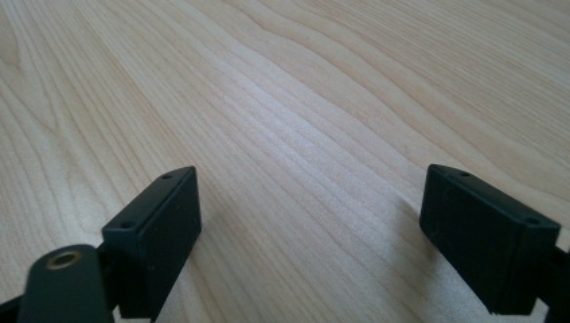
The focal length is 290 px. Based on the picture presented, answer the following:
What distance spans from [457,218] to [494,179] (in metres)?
0.052

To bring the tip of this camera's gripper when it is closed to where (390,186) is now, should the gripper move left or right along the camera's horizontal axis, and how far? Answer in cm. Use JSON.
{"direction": "right", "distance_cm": 3.2}

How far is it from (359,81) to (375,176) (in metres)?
0.049

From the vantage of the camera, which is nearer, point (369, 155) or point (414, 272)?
point (414, 272)

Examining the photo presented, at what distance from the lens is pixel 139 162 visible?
11.5 centimetres

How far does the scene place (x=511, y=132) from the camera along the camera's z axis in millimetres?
123

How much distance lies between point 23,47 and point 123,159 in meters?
0.093

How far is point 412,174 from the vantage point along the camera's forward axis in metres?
0.113

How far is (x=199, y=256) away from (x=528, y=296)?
0.290ft

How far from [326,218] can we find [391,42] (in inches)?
4.00

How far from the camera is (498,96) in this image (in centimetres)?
13.2

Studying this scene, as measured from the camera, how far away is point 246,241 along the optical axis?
0.100 m

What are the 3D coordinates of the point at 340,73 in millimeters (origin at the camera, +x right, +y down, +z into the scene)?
(27, -42, 138)

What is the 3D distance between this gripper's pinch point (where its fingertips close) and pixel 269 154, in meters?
0.019

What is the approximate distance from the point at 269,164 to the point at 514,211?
77 millimetres

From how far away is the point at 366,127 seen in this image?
0.124 metres

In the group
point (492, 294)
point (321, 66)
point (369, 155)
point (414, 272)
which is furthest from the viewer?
point (321, 66)

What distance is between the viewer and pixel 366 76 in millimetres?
138

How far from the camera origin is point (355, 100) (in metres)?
0.131

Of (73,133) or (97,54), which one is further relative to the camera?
(97,54)

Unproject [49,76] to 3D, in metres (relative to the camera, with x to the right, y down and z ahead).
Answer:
(-0.111, -0.041, 0.137)

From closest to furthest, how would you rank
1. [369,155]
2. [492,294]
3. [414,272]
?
[492,294], [414,272], [369,155]

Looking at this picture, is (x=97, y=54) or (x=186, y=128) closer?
(x=186, y=128)

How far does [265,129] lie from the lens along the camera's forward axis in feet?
0.402

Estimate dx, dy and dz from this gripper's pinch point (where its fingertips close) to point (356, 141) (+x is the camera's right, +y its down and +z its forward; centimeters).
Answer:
(2.1, -1.7, 0.8)

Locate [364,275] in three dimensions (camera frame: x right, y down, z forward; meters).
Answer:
(0.027, 0.037, 0.095)

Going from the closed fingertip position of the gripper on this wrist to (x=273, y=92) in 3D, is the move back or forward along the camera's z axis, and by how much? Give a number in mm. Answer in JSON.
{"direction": "forward", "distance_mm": 20}
